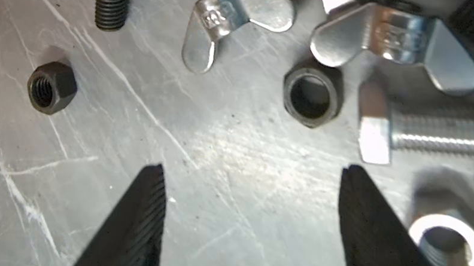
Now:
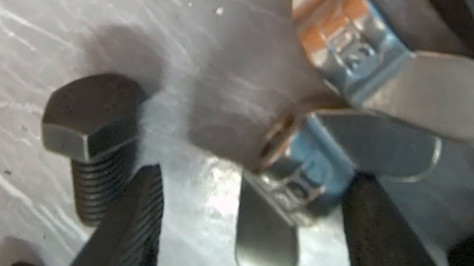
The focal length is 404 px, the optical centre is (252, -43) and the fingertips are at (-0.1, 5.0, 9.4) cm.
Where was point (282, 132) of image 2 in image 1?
out of view
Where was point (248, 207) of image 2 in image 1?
[188, 28]
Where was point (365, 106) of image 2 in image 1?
out of view
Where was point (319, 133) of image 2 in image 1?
out of view
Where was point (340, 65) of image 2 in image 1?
out of view
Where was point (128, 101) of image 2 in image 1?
out of view
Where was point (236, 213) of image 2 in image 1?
[184, 37]
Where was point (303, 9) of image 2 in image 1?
out of view
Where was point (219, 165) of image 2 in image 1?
[179, 10]
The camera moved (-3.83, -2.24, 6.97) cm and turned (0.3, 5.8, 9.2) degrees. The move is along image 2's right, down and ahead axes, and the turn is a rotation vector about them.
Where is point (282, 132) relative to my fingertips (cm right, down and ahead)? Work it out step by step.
Match in image 1: out of view, so can't triangulate
Depth by eye ≈ 9.4 cm
Right of the camera ≈ 0.7 cm
Down from the camera ≈ 3.8 cm
Offset = (right, down, depth) - fingertips = (0.7, 3.8, 9.4) - (-0.1, 5.0, 9.4) = (0.8, -1.2, 0.0) cm
Would closing now pinch that exact spot? maybe
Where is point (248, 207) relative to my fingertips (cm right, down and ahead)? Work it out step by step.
Match in image 1: (188, 28)
Lens distortion: small
Corrected for the turn = (188, 28) rotated by (-0.3, -5.8, -9.2) degrees = (158, 44)
Shift in y = 44 - 207 = -163 px
Pixels from centre = 44 - (-43) = 87 px
Depth = (focal length × move down - pixels from centre × move ahead) / shift = (404 × (-2.24) - 87 × 6.97) / (-163) = (-904.96 - 606.39) / (-163) = -1511.35 / (-163) = 9.3 cm
Right of the camera ≈ -0.1 cm
Down from the camera ≈ 5.4 cm
Offset = (right, down, depth) - fingertips = (-0.1, 5.4, 9.3) - (-0.1, 5.0, 9.4) = (0.0, 0.4, -0.1) cm
Would closing now pinch that exact spot? yes
